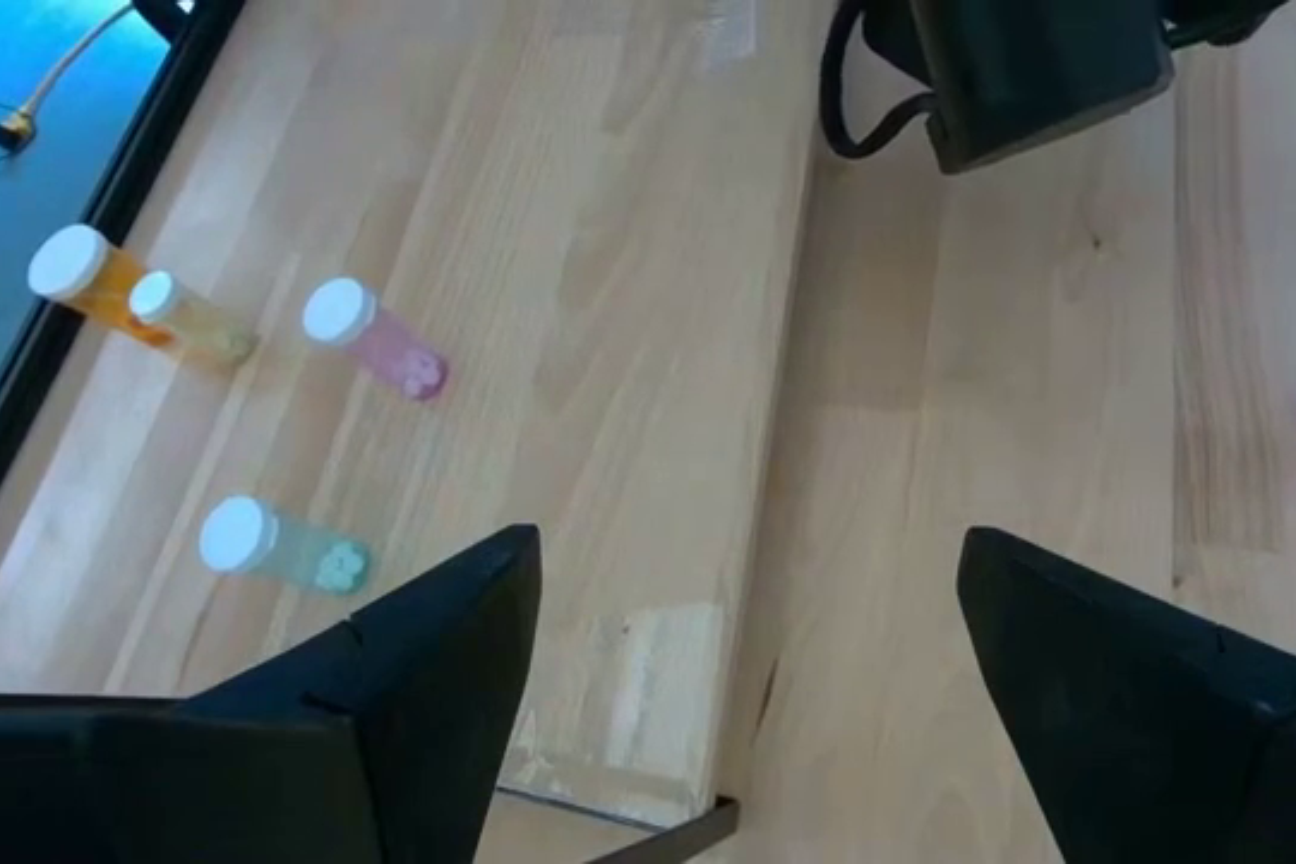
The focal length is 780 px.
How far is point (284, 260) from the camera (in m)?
0.47
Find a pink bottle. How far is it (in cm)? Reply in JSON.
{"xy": [346, 322], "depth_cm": 29.0}
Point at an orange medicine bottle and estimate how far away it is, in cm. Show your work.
Location: (85, 272)
Endpoints: (94, 317), (124, 251)
Size in the image = √((124 - 94)² + (317 - 251)²) = 72 px
Physical size ≈ 4.1 cm
Distance from the camera = focal length · physical size / size in the image = 780 · 4.1 / 72 = 44.4 cm
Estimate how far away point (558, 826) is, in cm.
29.3
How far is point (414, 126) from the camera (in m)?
0.48
